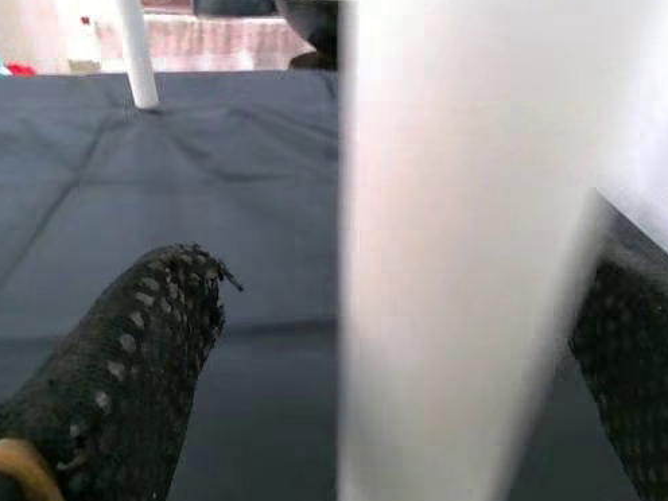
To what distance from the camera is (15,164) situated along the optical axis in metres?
0.467

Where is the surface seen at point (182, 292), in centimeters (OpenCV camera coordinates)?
(-2.3, 0.6, 8.2)

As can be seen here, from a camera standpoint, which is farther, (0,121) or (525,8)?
(0,121)

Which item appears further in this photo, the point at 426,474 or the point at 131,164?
the point at 131,164

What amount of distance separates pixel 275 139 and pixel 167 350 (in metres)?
0.462

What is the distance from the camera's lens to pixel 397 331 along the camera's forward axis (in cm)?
7.3

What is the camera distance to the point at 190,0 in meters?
1.097

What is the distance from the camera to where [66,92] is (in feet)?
2.071

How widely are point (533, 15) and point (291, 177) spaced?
402 millimetres

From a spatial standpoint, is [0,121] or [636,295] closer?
[636,295]

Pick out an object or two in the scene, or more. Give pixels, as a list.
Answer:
- leg (461, 264)

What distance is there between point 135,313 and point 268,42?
1.130 meters

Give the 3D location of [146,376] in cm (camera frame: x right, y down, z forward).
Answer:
(-2.3, 1.6, 6.8)

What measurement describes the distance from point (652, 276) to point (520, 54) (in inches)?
1.48

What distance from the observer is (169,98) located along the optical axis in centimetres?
61.5

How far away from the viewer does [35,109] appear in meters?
0.581

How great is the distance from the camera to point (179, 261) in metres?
0.085

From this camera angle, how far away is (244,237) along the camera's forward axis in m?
0.375
